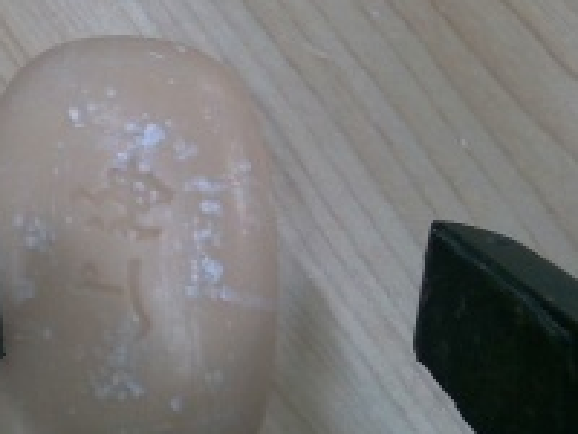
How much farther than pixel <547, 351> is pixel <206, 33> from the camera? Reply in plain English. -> Pixel <206, 33> sits 69mm further back.
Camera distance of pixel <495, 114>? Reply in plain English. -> I'd estimate 156mm.
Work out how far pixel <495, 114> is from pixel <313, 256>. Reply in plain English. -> I'd say 55mm.
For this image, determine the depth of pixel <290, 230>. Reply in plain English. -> Its depth is about 139mm.
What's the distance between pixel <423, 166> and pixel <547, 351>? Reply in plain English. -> approx 77mm
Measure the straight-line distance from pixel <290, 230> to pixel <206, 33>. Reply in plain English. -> Just about 50mm.
